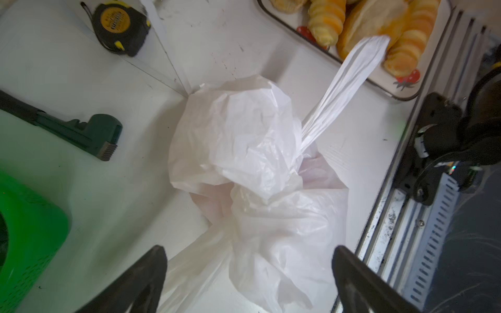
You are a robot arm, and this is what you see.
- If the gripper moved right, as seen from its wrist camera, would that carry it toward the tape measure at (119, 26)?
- No
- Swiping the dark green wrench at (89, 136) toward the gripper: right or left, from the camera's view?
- Right
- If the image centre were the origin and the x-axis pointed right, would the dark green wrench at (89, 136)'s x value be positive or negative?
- Negative
